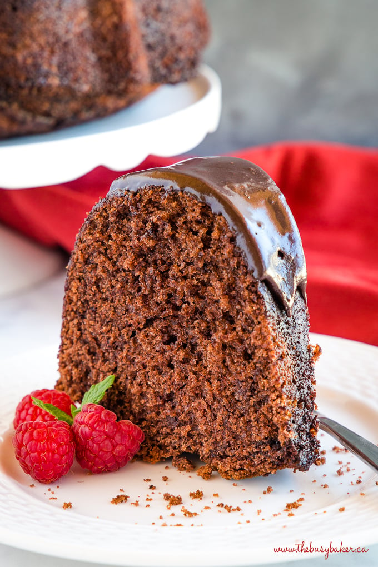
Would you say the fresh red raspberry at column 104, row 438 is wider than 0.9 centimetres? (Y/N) Y
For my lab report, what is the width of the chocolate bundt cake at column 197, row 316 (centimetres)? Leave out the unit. 7.9
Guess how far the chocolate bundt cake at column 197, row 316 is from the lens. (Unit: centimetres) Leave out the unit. 33.5
